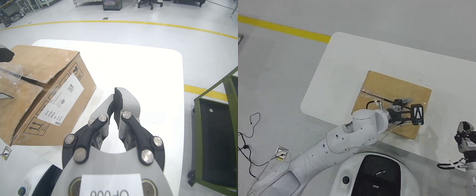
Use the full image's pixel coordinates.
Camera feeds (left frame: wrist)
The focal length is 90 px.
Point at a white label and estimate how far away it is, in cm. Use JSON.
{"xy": [59, 100], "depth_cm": 20.9}
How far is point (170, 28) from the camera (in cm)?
158.7
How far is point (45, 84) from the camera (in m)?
0.188
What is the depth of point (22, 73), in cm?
20.0
